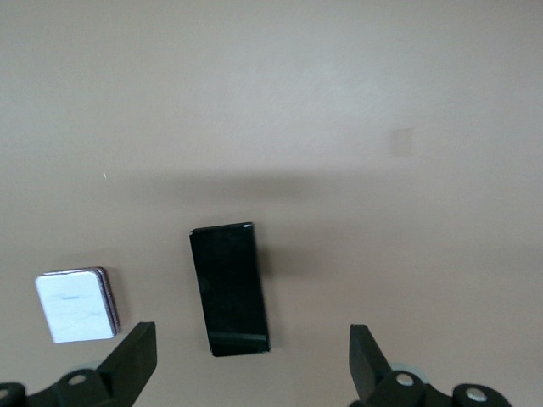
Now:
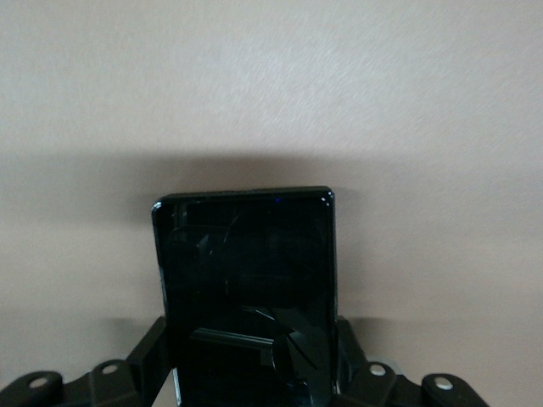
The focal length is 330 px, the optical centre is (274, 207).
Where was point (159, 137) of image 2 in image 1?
[191, 203]
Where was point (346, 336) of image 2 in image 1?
on the gripper
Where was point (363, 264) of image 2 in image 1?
[270, 245]
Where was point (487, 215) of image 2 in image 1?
[315, 224]
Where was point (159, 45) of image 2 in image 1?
[189, 172]
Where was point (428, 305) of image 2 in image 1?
[298, 261]
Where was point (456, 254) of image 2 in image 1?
[305, 240]
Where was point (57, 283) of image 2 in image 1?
[155, 258]
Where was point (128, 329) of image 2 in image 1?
[182, 275]
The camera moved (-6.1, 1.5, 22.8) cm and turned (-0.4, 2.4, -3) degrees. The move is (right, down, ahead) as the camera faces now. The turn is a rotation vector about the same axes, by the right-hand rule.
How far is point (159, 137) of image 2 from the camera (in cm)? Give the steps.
Same point in image 1: (191, 203)
Lens distortion: small
Corrected for the turn = (191, 203) rotated by (0.4, -2.4, 3) degrees = (177, 196)
Disparity in y = 196 - 137 = 59 px
Pixels from centre = 196 - 207 = -11 px
Depth = (focal length · move down - pixels from centre · move ahead) / disparity = (330 · 1.5 - (-11) · 22.8) / 59 = (495 - (-250.8)) / 59 = 745.8 / 59 = 12.6 cm
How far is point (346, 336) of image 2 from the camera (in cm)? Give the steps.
Same point in image 1: it moves with the camera, so can't triangulate
Depth by eye ≈ 13.4 cm
